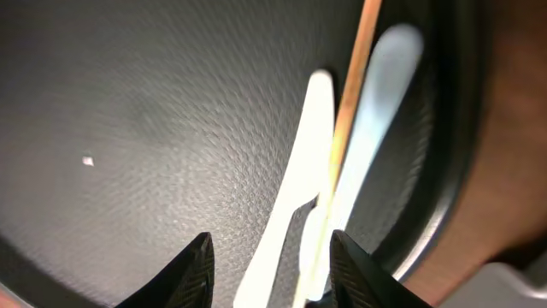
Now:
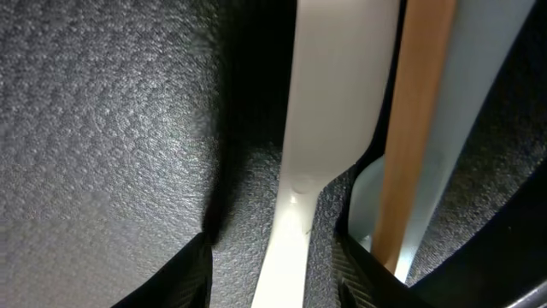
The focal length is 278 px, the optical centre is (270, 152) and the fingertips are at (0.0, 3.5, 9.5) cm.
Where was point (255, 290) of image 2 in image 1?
[244, 270]
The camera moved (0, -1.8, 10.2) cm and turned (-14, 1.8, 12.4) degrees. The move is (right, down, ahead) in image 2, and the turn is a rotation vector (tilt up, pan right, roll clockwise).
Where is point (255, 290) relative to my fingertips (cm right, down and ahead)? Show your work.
In image 1: (244, 270)
Lens distortion: small
Without the rotation = (244, 270) rotated by (14, -1.8, -12.4) degrees = (255, 200)
Disparity in y = 200 − 290 = -90 px
Pixels from centre = 200 − 152 = 48 px
Depth = (focal length × move down − pixels from centre × move ahead) / disparity = (278 × (-1.8) − 48 × 10.2) / (-90) = (-500.4 − 489.6) / (-90) = -990 / (-90) = 11.0 cm
Right of the camera = (x − centre x) × depth / focal length = (255 − 270) × 11.0 / 278 = -0.6 cm
Down from the camera = (y − centre y) × depth / focal length = (290 − 152) × 11.0 / 278 = 5.5 cm
Offset = (right, down, depth) − fingertips = (-0.6, 5.5, 11.0) − (0.0, 3.5, 9.5) = (-0.6, 2.0, 1.5) cm
Between the fingers? no
